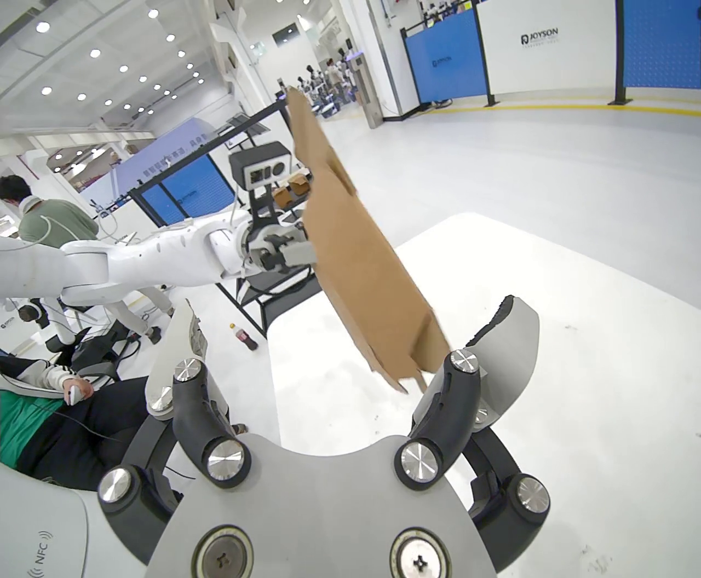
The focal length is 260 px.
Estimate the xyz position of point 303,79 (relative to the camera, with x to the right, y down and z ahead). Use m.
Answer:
(-0.541, -4.176, 5.116)

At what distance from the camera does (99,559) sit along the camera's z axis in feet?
0.733

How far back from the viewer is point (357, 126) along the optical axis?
5.016 metres

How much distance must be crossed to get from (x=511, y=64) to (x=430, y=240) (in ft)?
11.170

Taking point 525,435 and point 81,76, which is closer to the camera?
point 525,435

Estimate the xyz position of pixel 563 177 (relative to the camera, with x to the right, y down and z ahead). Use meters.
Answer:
(1.558, -0.721, 1.598)

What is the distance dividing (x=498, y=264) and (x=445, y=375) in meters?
0.501

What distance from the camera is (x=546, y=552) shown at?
215 mm

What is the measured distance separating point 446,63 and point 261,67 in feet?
11.619

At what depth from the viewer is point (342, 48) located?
14.438 feet

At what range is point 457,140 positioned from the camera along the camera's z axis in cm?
273.6

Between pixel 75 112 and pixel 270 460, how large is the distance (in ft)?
22.453

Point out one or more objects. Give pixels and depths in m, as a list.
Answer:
- seated person (50, 416): 0.856 m
- bottle (243, 335): 1.803 m

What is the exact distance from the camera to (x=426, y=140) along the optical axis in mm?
3120

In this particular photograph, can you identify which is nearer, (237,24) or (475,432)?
(475,432)

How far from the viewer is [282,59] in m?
4.868

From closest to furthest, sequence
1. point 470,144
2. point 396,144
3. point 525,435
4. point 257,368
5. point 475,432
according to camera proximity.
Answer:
1. point 475,432
2. point 525,435
3. point 257,368
4. point 470,144
5. point 396,144

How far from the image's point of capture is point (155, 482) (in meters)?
0.068
